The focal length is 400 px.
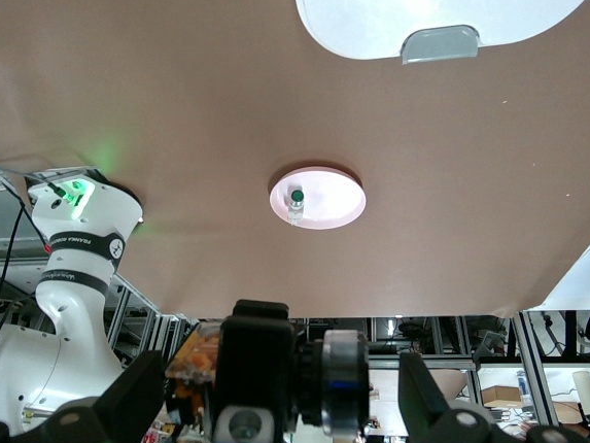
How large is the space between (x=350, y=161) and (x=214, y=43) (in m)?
0.291

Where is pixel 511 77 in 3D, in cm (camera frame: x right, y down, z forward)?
(29.5, -19.6, 53.3)

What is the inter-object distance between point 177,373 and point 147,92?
52.4cm

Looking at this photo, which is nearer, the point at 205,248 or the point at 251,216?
the point at 251,216

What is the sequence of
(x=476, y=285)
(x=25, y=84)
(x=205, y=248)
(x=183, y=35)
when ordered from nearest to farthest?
(x=183, y=35)
(x=25, y=84)
(x=205, y=248)
(x=476, y=285)

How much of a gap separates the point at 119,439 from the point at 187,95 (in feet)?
1.801

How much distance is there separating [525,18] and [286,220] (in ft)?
1.850

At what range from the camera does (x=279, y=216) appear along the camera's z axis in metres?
0.846

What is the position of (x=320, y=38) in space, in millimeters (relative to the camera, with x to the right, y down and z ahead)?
(22, -160, 348)

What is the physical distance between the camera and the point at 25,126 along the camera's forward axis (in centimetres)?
66.5

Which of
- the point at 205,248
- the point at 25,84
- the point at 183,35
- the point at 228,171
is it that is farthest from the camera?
the point at 205,248

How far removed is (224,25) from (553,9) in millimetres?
358

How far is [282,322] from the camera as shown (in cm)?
16.6

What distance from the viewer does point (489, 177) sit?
704 millimetres

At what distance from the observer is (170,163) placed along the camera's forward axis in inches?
28.44

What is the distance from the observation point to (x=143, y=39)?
0.523 meters

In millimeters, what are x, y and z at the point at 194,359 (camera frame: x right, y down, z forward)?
(-44, 59, 173)

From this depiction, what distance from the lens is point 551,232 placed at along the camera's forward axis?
2.743 ft

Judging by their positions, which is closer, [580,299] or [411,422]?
[411,422]

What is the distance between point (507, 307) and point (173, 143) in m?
1.053

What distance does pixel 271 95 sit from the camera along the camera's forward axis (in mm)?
585

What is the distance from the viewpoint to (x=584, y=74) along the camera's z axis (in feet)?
1.716

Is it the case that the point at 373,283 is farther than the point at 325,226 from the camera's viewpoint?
Yes
